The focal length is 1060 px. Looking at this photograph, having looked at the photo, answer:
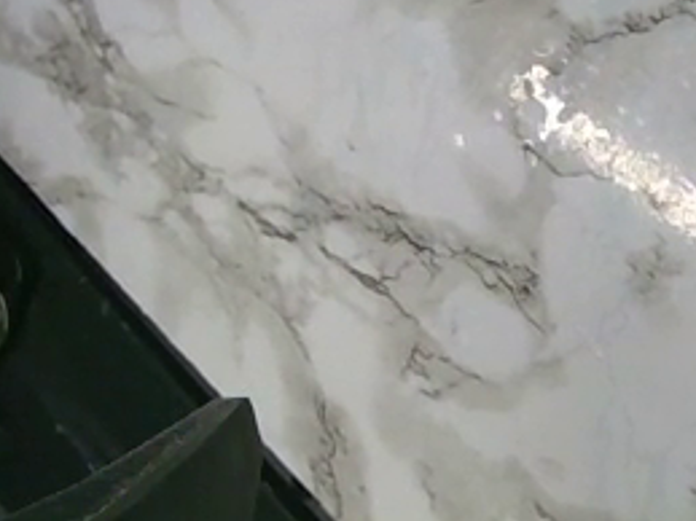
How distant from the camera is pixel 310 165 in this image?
35.5 cm

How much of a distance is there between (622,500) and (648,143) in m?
0.098

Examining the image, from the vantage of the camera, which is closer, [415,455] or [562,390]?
[562,390]

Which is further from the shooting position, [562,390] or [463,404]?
[463,404]

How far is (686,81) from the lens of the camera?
260mm

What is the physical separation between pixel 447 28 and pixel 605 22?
0.054 metres

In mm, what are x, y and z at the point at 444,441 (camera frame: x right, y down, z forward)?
(30, 56, 325)

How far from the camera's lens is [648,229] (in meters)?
0.271

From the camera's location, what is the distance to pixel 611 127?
0.906 feet

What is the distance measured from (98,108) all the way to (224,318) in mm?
103

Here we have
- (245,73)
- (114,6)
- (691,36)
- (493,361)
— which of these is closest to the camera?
(691,36)

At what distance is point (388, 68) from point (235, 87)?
0.070 meters

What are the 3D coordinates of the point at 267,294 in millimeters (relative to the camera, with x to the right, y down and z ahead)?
(-26, 12, 374)

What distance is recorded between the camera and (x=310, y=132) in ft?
1.160

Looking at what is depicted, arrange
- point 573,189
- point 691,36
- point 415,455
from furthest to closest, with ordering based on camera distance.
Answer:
point 415,455 → point 573,189 → point 691,36

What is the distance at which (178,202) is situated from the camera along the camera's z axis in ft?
1.320

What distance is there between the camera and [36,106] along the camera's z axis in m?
0.459

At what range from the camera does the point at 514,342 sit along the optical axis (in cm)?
30.3

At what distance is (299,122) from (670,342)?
14.8 cm

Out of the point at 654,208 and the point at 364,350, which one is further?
the point at 364,350

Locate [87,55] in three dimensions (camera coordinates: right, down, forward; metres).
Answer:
(-0.098, -0.079, 0.433)

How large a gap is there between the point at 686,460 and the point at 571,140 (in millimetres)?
92

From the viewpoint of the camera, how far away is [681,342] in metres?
0.266
